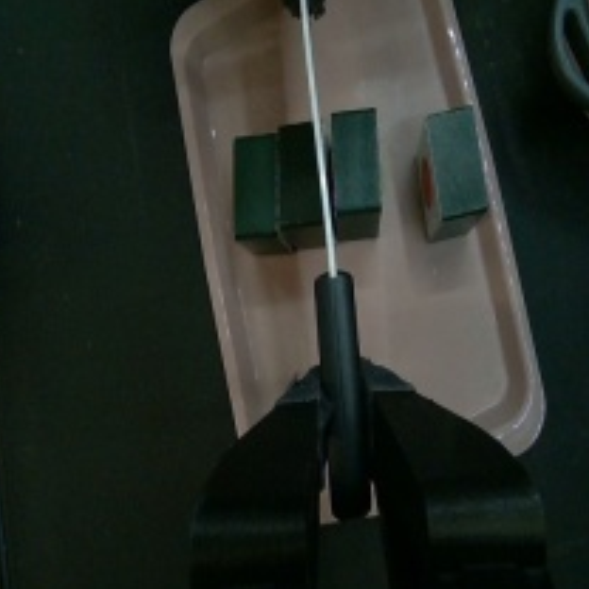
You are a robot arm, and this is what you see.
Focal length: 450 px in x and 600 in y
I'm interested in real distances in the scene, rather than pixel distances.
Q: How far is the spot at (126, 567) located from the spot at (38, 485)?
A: 0.057 meters
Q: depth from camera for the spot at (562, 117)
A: 0.202 meters
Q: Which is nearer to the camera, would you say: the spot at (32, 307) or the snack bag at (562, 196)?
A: I can't answer that: there isn't a snack bag in the photo.
